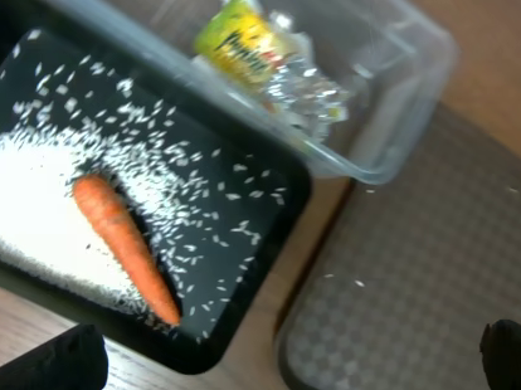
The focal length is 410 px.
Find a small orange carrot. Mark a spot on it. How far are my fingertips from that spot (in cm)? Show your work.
Where the fingertips would meet: pixel (286, 344), depth ≈ 9.5 cm
Small orange carrot: pixel (102, 206), depth ≈ 30.2 cm
Ahead = object depth - fingertip depth = 30.2 - 9.5 = 20.7 cm
Right of the fingertips ≈ -13.9 cm
Down from the fingertips ≈ -2.9 cm
Total distance = √(ahead² + right² + down²) = √(20.7² + (-13.9)² + (-2.9)²) = 25.1 cm
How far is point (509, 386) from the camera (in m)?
0.082
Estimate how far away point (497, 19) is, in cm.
43.4
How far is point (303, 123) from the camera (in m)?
0.304
